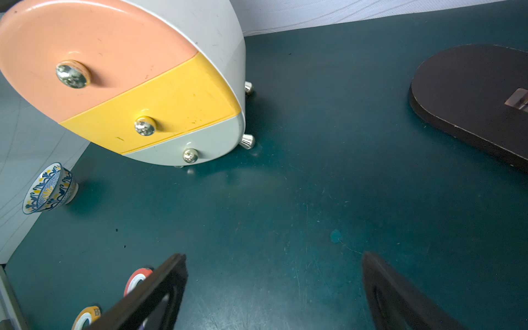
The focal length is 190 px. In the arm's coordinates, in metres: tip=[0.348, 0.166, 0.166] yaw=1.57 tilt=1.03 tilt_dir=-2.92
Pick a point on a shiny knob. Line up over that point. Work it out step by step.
Shiny knob: at (72, 72)
Where the gripper would land: (316, 275)
Offset right in the image ≈ -0.162 m
Offset up in the image ≈ 0.137 m
Image right, in the arm's axes = (cos(yaw), sin(yaw)) = (cos(1.57), sin(1.57)) = (0.001, 1.000)
Image up, in the arm's axes = (-sin(yaw), cos(yaw)) = (-1.000, 0.001)
Move = offset right × image right + offset up × image up = -0.162 × (0.001, 1.000) + 0.137 × (-1.000, 0.001) = (-0.137, -0.162) m
Target = tip + move = (0.348, 0.166) + (-0.137, -0.162) = (0.211, 0.004) m
Distance to move = √((-0.137)² + (-0.162)²) = 0.212 m
Already lined up (within 0.02 m)? 0.212 ≥ 0.02, so no
